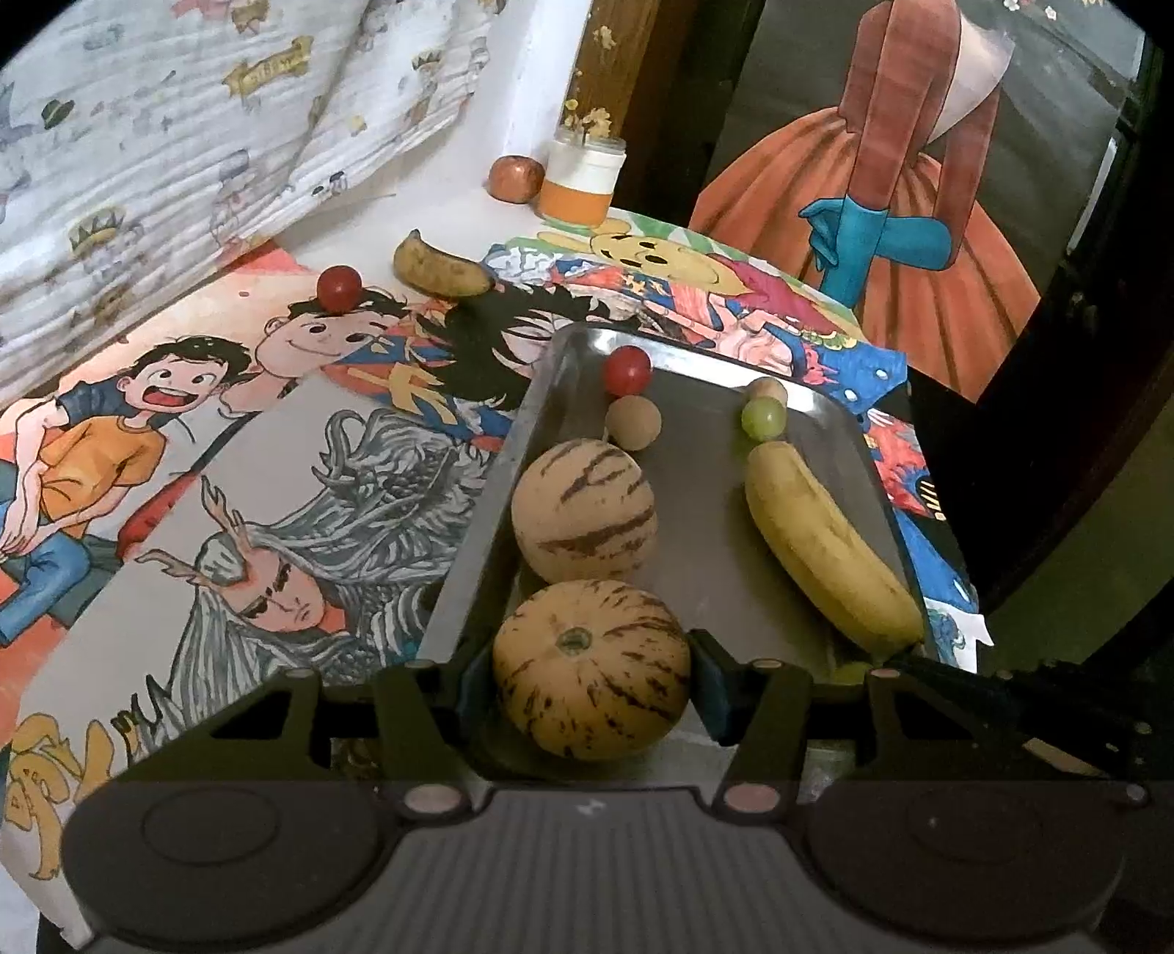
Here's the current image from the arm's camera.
If the small tan round fruit at (633, 419) were pushed to the striped melon at (593, 657), would it move closer to the viewer or farther from the viewer?
A: closer
B: farther
A: closer
Is the 1.2 inches opening of the gripper wide enough for the striped melon at (593, 657)?
A: Yes
B: No
B: No
Compared to the small tan round fruit at (633, 419), is the striped melon at (593, 657) down or up on screen?
A: down
B: up
A: down
Is the striped melon at (593, 657) a place that the red cherry tomato at (625, 369) reaches by moving closer to the camera or farther from the camera?
A: farther
B: closer
B: closer
